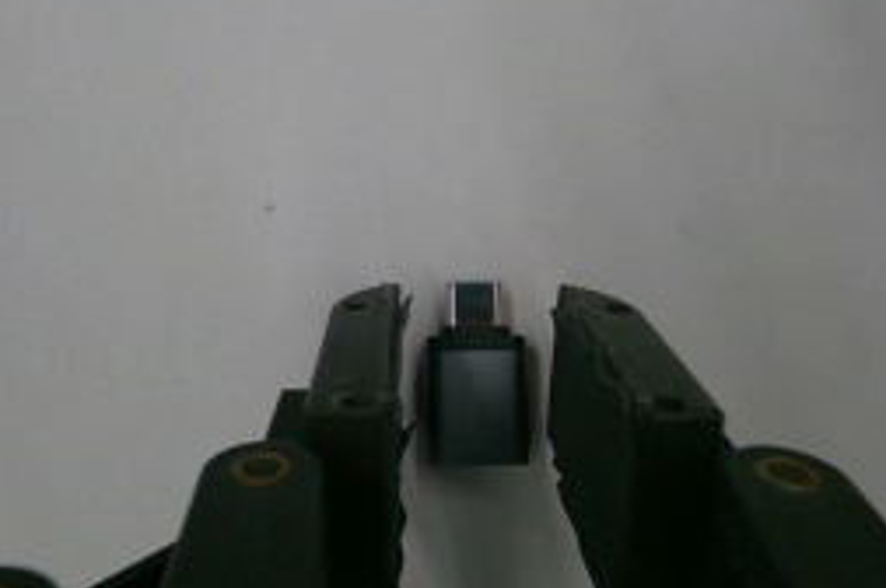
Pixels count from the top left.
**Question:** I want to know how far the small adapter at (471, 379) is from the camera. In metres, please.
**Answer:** 0.109

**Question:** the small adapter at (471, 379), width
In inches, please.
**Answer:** 0.6

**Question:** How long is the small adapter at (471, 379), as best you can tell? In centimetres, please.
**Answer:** 2.6

